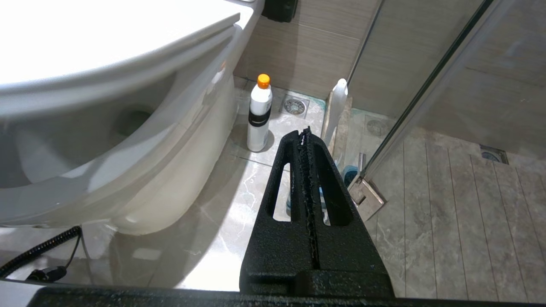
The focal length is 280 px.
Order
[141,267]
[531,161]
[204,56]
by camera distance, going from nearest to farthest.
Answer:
[204,56]
[141,267]
[531,161]

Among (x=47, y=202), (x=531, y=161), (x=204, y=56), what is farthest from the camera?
(x=531, y=161)

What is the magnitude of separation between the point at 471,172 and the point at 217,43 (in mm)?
878

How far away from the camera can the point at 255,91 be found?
2.367 feet

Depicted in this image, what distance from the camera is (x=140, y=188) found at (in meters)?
0.457

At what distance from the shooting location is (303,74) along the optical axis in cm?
100.8

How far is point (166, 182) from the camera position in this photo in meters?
0.594

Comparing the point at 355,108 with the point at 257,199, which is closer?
the point at 257,199

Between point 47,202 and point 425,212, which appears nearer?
point 47,202

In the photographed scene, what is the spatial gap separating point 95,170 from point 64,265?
46.7 cm

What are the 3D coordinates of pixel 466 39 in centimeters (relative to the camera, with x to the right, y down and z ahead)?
(20.0, -11.5, 28.4)

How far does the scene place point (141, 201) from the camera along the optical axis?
516mm

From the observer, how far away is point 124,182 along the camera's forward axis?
1.293ft

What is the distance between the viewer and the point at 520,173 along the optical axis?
87.1cm

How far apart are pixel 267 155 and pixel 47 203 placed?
618 mm

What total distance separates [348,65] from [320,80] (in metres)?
0.116

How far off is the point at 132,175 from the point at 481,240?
92.2 cm

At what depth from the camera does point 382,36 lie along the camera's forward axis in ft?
2.640

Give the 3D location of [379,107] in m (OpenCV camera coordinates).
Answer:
(0.390, -0.162, 1.012)

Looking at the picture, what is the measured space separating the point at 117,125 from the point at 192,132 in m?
0.244

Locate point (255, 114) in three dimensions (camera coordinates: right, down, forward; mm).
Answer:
(-47, -103, 755)

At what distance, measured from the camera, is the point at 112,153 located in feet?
1.260

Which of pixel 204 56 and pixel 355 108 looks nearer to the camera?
pixel 204 56
